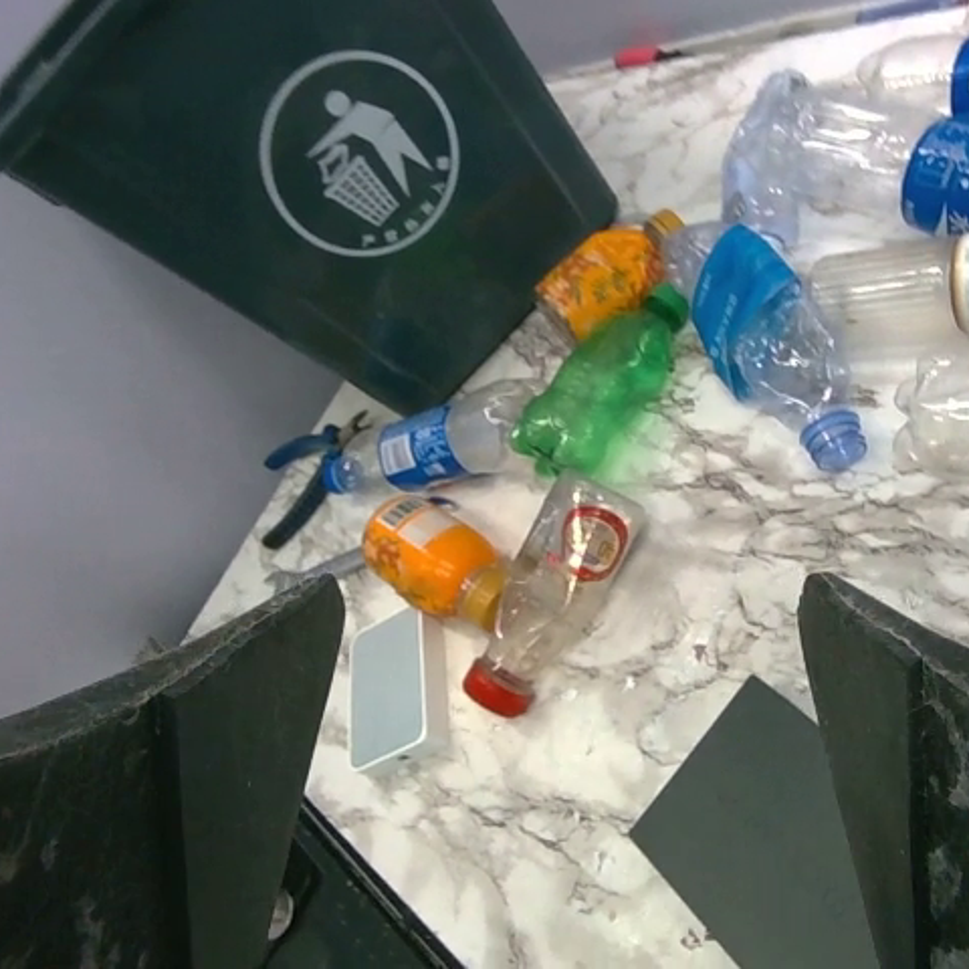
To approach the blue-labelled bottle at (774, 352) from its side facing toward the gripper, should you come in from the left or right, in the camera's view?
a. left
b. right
a.
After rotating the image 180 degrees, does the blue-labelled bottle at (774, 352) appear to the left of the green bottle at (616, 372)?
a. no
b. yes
b.
